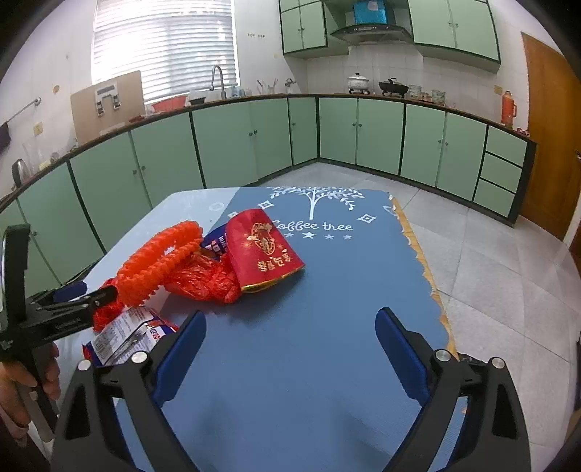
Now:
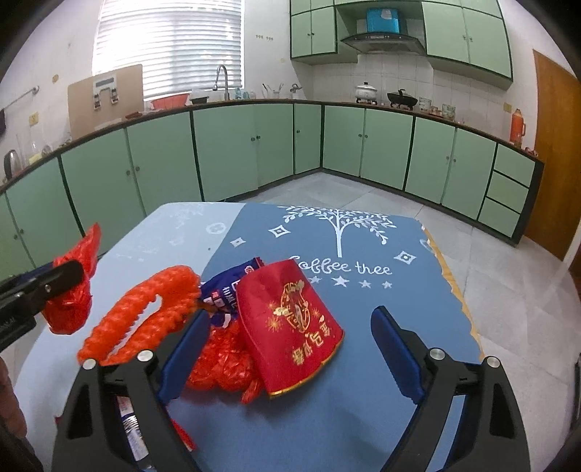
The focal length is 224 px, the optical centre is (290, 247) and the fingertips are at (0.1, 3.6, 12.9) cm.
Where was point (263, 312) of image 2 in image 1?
[240, 238]
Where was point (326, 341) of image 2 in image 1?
[286, 264]
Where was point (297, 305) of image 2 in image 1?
[265, 238]
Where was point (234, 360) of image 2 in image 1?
[222, 276]
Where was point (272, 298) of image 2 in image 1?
[246, 230]
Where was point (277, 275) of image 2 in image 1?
[250, 217]
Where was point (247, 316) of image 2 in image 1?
[231, 242]
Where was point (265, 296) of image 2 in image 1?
[242, 229]
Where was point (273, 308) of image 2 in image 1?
[246, 236]
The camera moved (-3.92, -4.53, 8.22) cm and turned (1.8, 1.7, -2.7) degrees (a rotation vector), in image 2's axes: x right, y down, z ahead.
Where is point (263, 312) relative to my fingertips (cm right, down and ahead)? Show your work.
In image 1: (240, 238)
Lens distortion: small
Corrected for the turn = (240, 238) rotated by (-1.8, -1.7, 2.7) degrees = (233, 242)
Shift in y = 242 - 312 = -70 px
Pixels from centre = 242 - 247 = -5 px
Depth = (focal length × move down - pixels from centre × move ahead) / shift = (224 × (-4.53) - (-5) × 8.22) / (-70) = (-1014.72 - (-41.1)) / (-70) = -973.62 / (-70) = 13.9 cm
Right of the camera ≈ -1.7 cm
Down from the camera ≈ 4.2 cm
From the fingertips = (right, down, depth) - fingertips = (-1.7, 4.2, 13.9) - (0.1, 3.6, 12.9) = (-1.8, 0.6, 1.0) cm
Between the fingers? maybe
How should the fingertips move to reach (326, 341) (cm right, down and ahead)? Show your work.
In image 1: (286, 264)
Lens distortion: too large to triangulate
Depth by eye ≈ 15.7 cm
Right of the camera ≈ 2.7 cm
Down from the camera ≈ 7.1 cm
From the fingertips = (right, down, depth) - fingertips = (2.7, 7.1, 15.7) - (0.1, 3.6, 12.9) = (2.6, 3.5, 2.8) cm
Between the fingers? no
